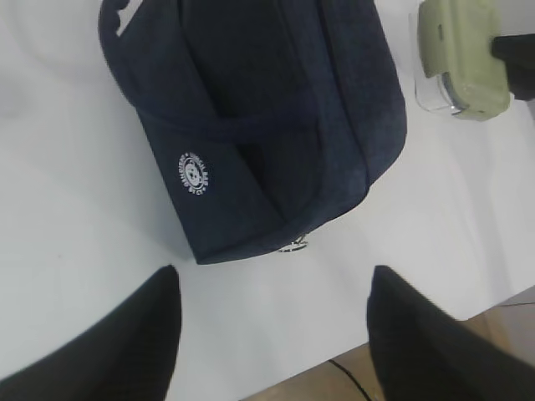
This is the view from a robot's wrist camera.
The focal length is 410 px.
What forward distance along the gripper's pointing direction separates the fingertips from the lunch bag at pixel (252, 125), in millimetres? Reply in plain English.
In the pointing direction, the distance still to close between the jaws and the lunch bag is 58mm.
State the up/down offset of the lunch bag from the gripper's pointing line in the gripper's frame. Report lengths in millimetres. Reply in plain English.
The end-effector-frame vertical offset from the gripper line to the lunch bag comes out to 39mm up.
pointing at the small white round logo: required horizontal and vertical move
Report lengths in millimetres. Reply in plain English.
Aligning the claw with the small white round logo in the gripper frame takes 42mm to the left and 4mm up.
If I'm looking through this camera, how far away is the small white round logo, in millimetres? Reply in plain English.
The camera is separated from the small white round logo by 217mm.
